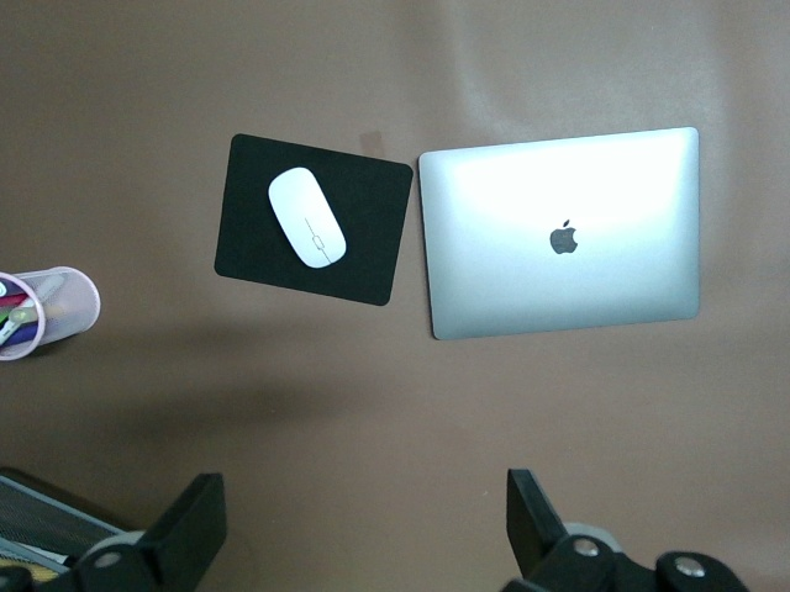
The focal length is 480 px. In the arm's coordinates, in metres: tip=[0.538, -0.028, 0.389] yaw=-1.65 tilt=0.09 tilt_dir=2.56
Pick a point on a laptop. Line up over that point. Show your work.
Laptop: pixel (556, 234)
Going straight down, the gripper lands at: (404, 298)
Error right in the picture ≈ 0.169 m
Error up in the picture ≈ 0.071 m
Picture right, in the arm's axes = (cos(yaw), sin(yaw)) = (cos(-1.65), sin(-1.65)) = (-0.079, -0.997)
Picture up, in the arm's axes = (-sin(yaw), cos(yaw)) = (0.997, -0.079)
Move = error right × picture right + error up × picture up = 0.169 × (-0.079, -0.997) + 0.071 × (0.997, -0.079) = (0.057, -0.174) m
Target = tip + move = (0.538, -0.028) + (0.057, -0.174) = (0.595, -0.202) m
Distance to move = √(0.057² + (-0.174)²) = 0.183 m
Lined up already (within 0.02 m)? 0.183 ≥ 0.02, so no
